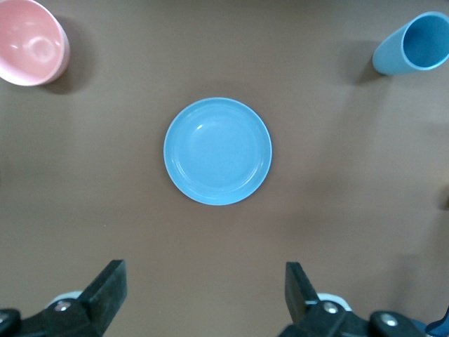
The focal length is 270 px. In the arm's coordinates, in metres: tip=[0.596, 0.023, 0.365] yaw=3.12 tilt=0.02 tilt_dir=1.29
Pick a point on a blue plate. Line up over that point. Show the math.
Blue plate: at (217, 145)
Spot straight below the gripper: (219, 174)
Offset right in the image ≈ -0.003 m
Offset up in the image ≈ 0.056 m
Image right, in the arm's axes = (cos(yaw), sin(yaw)) = (cos(3.12), sin(3.12)) = (-1.000, 0.022)
Image up, in the arm's axes = (-sin(yaw), cos(yaw)) = (-0.022, -1.000)
Move = offset right × image right + offset up × image up = -0.003 × (-1.000, 0.022) + 0.056 × (-0.022, -1.000) = (0.002, -0.056) m
Target = tip + move = (0.596, 0.023) + (0.002, -0.056) = (0.598, -0.033) m
Distance to move = √(0.002² + (-0.056)²) = 0.056 m
Lined up before moving (within 0.02 m)? 0.056 ≥ 0.02, so no
